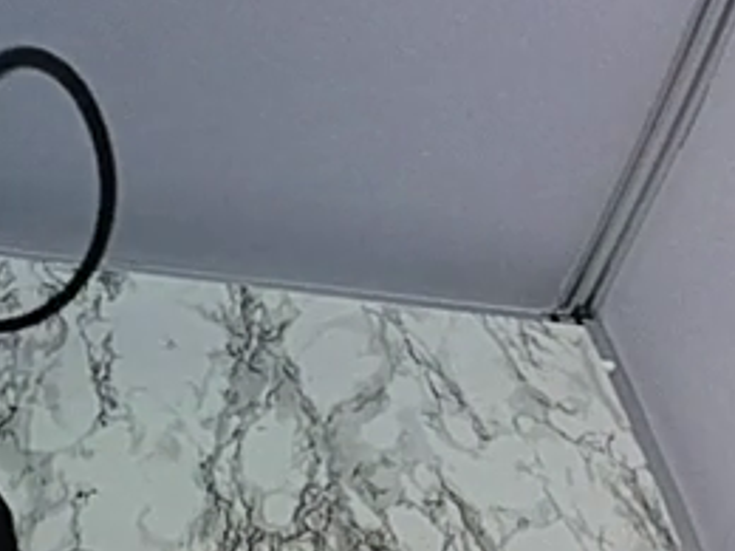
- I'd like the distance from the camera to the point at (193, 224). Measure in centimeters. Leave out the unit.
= 90.3
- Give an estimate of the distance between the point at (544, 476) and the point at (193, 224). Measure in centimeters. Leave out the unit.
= 39.2
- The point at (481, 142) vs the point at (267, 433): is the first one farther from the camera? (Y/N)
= Y
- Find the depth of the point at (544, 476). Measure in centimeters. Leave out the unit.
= 78.8
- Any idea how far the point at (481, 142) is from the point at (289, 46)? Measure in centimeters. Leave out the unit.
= 21.0
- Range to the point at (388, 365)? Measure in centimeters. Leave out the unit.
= 84.1
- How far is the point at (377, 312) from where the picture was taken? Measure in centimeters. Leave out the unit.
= 89.4
